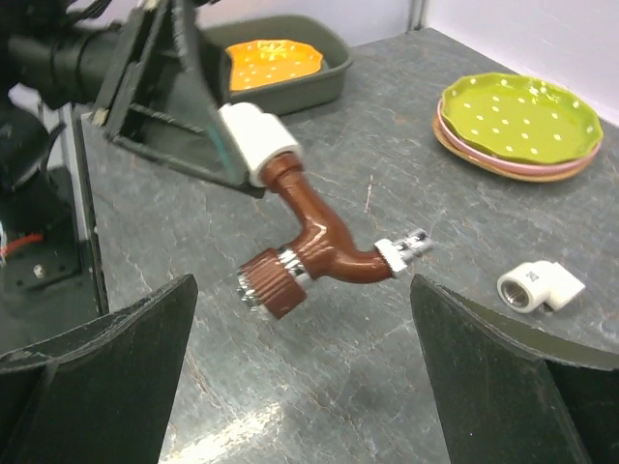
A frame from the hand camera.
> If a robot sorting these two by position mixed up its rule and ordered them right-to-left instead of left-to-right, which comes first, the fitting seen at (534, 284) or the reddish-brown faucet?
the fitting
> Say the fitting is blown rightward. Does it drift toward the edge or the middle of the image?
the edge
